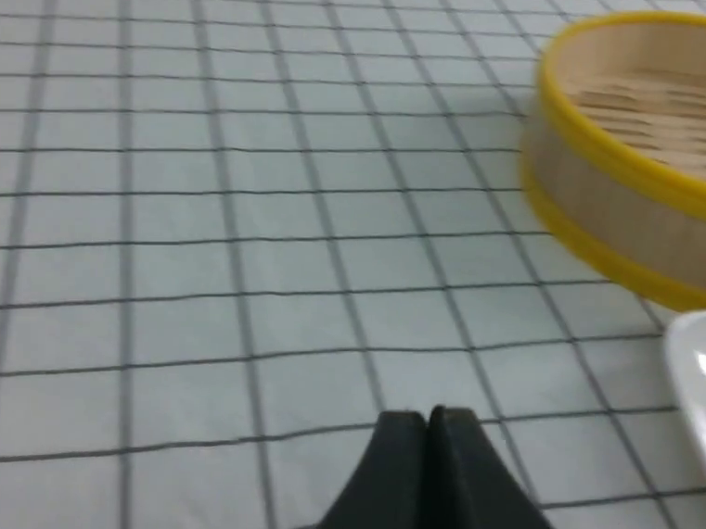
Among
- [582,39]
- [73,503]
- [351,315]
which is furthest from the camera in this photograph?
[582,39]

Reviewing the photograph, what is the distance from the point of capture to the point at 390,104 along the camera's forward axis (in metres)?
0.52

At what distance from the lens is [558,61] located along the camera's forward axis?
18.23 inches

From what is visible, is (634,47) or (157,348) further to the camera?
(634,47)

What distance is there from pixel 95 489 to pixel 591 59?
369mm

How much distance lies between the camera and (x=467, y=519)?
0.09 metres

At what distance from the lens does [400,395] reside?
338 mm

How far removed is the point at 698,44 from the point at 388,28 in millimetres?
218

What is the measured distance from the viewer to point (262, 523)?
0.29 m

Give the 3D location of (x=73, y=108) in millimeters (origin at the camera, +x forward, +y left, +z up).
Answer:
(478, 156, 88)

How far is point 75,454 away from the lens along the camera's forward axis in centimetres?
30.2

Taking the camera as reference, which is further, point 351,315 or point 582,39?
point 582,39

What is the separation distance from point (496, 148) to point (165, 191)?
0.641 ft

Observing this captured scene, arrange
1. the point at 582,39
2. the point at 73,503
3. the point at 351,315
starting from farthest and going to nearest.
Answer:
the point at 582,39 > the point at 351,315 > the point at 73,503

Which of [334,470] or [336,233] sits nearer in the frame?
[334,470]

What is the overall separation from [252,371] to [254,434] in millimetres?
32

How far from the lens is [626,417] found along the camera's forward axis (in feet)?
1.12

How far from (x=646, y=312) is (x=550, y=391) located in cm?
7.8

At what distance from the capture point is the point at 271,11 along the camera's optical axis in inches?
24.32

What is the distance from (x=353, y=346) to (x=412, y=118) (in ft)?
0.67

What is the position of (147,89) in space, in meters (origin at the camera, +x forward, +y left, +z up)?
(0.504, 0.122, 0.105)

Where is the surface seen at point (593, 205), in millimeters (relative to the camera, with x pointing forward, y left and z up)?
(402, -117, 29)

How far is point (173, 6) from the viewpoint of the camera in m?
0.60
